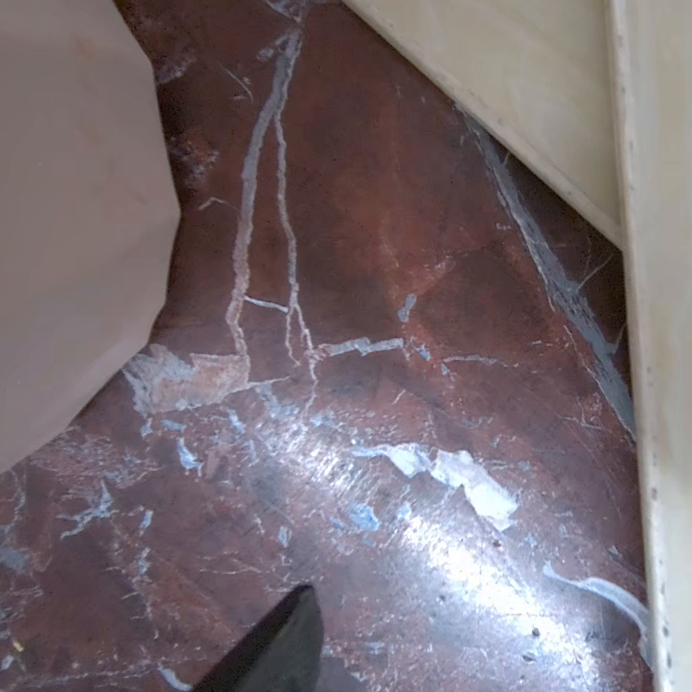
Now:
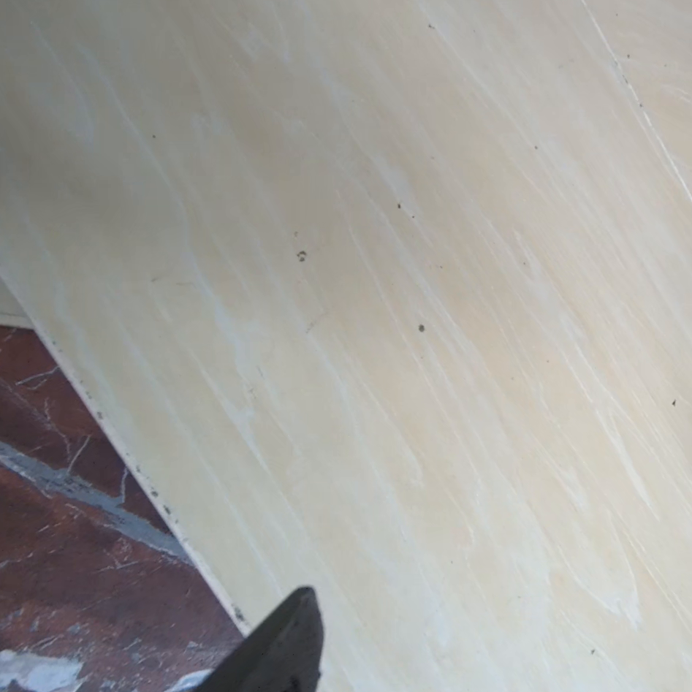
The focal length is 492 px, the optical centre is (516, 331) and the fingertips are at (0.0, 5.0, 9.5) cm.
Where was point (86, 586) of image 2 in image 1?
[548, 427]
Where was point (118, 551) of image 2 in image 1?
[588, 406]
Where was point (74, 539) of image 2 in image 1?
[557, 370]
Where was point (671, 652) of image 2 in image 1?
out of view
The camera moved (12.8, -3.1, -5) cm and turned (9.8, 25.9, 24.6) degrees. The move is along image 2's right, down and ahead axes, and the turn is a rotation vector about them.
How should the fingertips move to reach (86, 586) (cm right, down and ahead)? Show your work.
Same point in image 1: (548, 427)
Lens distortion: small
Corrected for the turn = (548, 427) rotated by (-9.8, -25.9, -24.6) degrees = (381, 551)
Disparity in x = 381 − 86 = 295 px
Pixels from centre = 381 − 516 = -135 px
Depth = (focal length × move right − pixels from centre × move ahead) ÷ disparity = (492 × 12.8 − (-135) × (-5)) ÷ 295 = (6297.6 − 675) ÷ 295 = 5622.6 ÷ 295 = 19.1 cm
Right of the camera ≈ -16.7 cm
Down from the camera ≈ 9.3 cm
Offset = (right, down, depth) − fingertips = (-16.7, 9.3, 19.1) − (0.0, 5.0, 9.5) = (-16.7, 4.3, 9.6) cm
Between the fingers? no
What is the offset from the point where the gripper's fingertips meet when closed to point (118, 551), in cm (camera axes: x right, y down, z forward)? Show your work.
Same point in image 1: (588, 406)
Lens distortion: small
Corrected for the turn = (588, 406) rotated by (-9.8, -25.9, -24.6) degrees = (412, 506)
Disparity in x = 412 − 118 = 294 px
Pixels from centre = 412 − 516 = -104 px
Depth = (focal length × move right − pixels from centre × move ahead) ÷ disparity = (492 × 12.8 − (-104) × (-5)) ÷ 294 = (6297.6 − 520) ÷ 294 = 5777.6 ÷ 294 = 19.7 cm
Right of the camera ≈ -16.0 cm
Down from the camera ≈ 8.2 cm
Offset = (right, down, depth) − fingertips = (-16.0, 8.2, 19.7) − (0.0, 5.0, 9.5) = (-16.0, 3.2, 10.2) cm
Between the fingers? no
